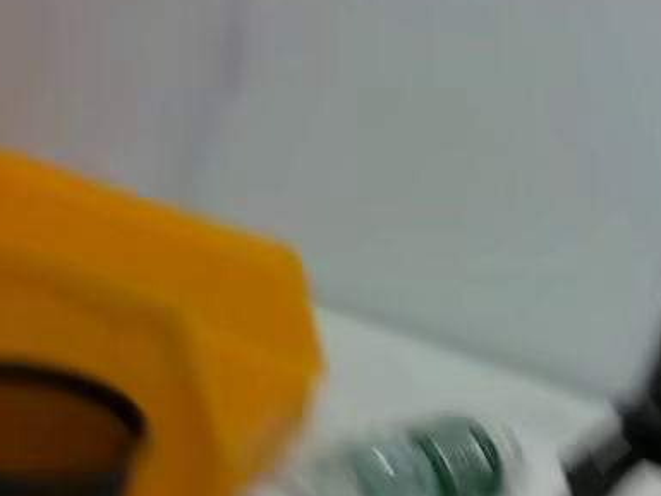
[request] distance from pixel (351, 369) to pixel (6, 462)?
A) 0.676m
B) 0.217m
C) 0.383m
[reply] C) 0.383m
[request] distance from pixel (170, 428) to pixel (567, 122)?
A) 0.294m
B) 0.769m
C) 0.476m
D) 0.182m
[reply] C) 0.476m
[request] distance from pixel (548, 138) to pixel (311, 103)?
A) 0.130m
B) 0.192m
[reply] B) 0.192m
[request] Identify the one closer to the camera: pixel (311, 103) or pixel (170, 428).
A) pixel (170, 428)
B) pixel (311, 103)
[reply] A) pixel (170, 428)
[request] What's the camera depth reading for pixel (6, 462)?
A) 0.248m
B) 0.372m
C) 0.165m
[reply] B) 0.372m
